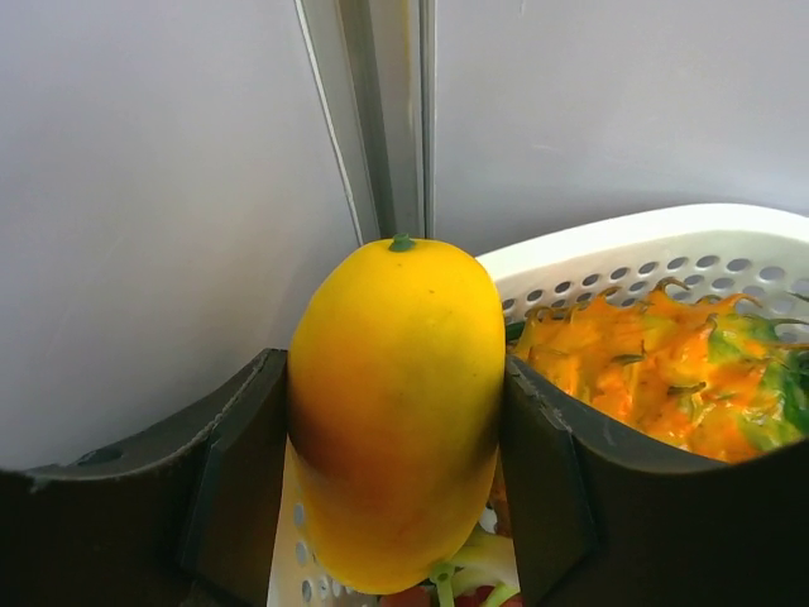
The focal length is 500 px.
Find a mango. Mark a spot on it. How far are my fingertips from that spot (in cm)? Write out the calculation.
Where the fingertips would meet: pixel (394, 367), depth ≈ 14.9 cm
Mango: pixel (395, 329), depth ≈ 10.7 cm
Ahead = object depth - fingertip depth = 10.7 - 14.9 = -4.2 cm
Right of the fingertips ≈ 0.1 cm
Down from the fingertips ≈ -1.3 cm
Distance = √(ahead² + right² + down²) = √((-4.2)² + 0.1² + (-1.3)²) = 4.4 cm
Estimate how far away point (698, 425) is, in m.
0.134
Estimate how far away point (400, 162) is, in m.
0.192
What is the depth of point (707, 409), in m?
0.134
